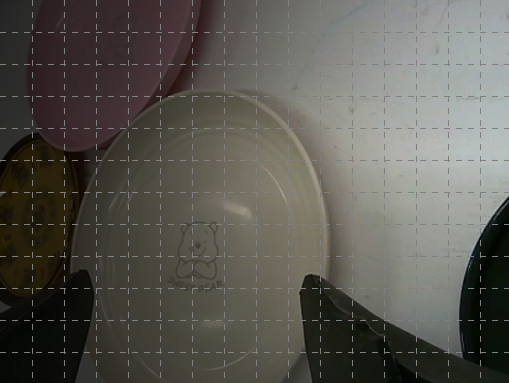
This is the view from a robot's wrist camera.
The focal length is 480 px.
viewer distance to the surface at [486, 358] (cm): 18.7
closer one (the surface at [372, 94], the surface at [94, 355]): surface at [372, 94]
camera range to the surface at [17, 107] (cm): 46.9
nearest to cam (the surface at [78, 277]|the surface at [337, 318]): surface at [337, 318]
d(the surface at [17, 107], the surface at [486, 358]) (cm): 45.9
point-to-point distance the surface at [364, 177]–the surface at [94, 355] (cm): 20.4
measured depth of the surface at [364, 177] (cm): 24.6
